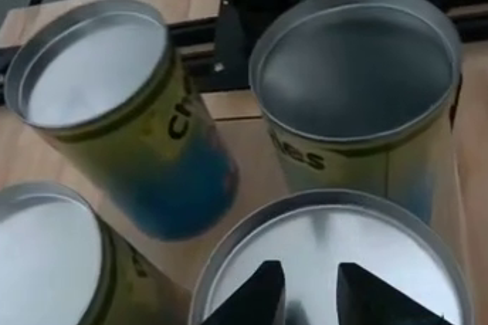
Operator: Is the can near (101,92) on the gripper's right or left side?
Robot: Left.
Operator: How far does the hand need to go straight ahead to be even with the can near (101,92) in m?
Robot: Roughly 0.08 meters.
